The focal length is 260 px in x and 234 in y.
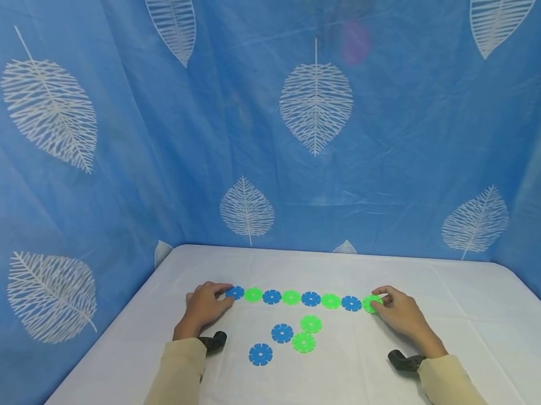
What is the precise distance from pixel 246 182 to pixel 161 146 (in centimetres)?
24.1

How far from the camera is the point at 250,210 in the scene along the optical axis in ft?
2.57

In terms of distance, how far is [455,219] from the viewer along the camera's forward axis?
693 mm

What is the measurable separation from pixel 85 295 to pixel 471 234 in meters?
0.95

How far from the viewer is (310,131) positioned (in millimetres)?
641

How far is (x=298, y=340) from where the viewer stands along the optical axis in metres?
0.56

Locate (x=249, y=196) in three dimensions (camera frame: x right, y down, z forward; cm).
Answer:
(-6.0, -1.8, 75.7)

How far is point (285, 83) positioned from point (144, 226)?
0.55 m

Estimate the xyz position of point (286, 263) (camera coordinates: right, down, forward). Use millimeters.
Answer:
(49, 206, 802)

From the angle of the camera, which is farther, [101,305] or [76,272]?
[101,305]

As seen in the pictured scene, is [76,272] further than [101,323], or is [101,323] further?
[101,323]

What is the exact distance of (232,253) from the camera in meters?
0.84

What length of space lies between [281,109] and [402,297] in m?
0.54

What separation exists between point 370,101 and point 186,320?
667mm

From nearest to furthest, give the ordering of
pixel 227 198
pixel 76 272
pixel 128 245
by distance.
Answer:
pixel 76 272
pixel 128 245
pixel 227 198

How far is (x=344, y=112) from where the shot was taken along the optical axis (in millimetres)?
610

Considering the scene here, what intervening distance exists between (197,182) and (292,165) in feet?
0.90

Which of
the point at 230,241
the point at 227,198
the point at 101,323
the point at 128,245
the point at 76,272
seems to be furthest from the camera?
the point at 230,241

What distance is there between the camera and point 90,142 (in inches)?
21.70

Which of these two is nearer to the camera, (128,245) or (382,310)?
(382,310)

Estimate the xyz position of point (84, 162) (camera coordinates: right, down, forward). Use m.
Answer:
(-0.373, -0.089, 0.534)

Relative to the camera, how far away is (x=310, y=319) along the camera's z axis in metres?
0.60

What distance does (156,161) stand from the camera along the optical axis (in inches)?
27.85
